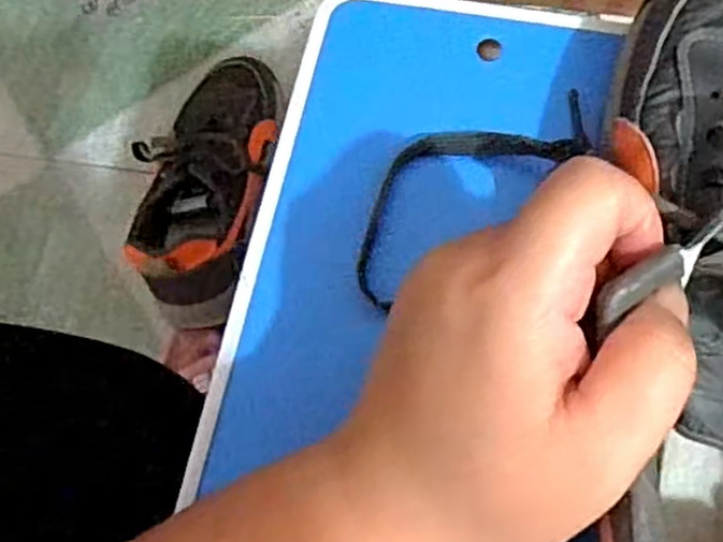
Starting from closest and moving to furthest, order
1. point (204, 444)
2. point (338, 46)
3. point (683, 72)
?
point (683, 72)
point (204, 444)
point (338, 46)

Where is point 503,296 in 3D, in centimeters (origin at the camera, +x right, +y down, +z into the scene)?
(3.3, 0.6, 18.0)

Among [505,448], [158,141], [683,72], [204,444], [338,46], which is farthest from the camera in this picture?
[158,141]

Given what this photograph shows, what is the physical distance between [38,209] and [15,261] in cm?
5.4

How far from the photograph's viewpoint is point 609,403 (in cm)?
17.4

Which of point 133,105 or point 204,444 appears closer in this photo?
point 204,444

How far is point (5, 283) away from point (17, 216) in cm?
6.7

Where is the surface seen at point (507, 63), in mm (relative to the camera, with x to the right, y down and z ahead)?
(62, -87, 322)

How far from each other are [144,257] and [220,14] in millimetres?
327

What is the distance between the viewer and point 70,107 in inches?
34.23

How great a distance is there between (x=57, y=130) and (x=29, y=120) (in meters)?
0.03

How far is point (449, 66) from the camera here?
1.069ft

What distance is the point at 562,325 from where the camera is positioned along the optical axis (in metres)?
0.18

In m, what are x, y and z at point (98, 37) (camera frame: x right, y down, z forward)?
(-0.275, -0.254, 0.887)

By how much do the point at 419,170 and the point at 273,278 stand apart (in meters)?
0.07

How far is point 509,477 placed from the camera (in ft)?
0.59

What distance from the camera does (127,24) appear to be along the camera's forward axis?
881 mm

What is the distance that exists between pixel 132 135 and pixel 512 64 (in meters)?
0.61

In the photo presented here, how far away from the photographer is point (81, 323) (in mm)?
808

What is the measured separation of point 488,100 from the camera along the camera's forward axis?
31.9 cm

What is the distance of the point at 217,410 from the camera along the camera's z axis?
30.5 cm

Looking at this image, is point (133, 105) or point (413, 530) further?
point (133, 105)

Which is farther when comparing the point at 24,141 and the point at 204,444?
the point at 24,141
